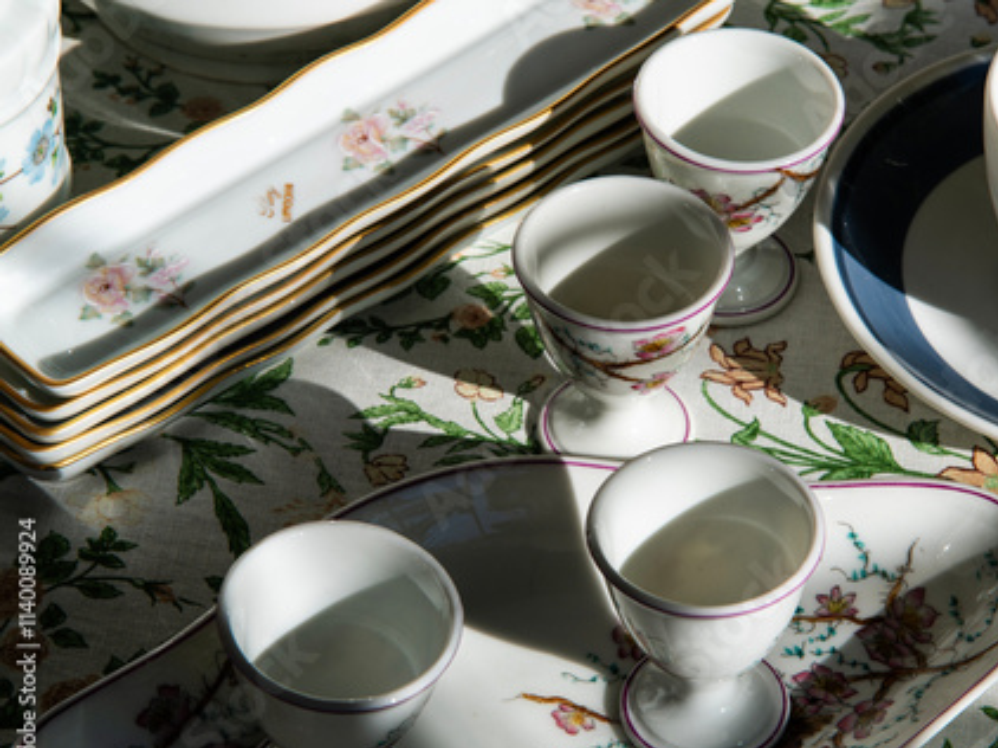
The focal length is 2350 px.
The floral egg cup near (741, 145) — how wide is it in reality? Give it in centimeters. Something like 4.8cm.
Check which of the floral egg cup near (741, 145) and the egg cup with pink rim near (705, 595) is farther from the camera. The floral egg cup.
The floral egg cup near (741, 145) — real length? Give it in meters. 0.072m.
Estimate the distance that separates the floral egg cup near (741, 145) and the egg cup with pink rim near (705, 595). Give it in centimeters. About 13.9cm apart.
